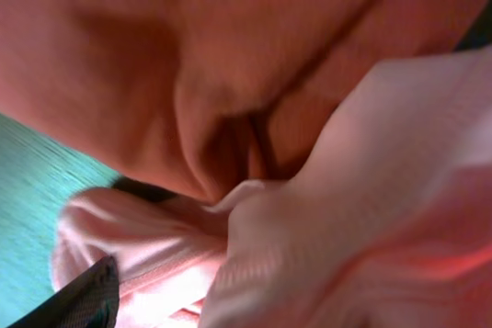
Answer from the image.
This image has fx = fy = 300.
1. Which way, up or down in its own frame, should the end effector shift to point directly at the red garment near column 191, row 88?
up
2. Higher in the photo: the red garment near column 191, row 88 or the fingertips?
the red garment near column 191, row 88
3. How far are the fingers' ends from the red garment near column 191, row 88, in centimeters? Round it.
6
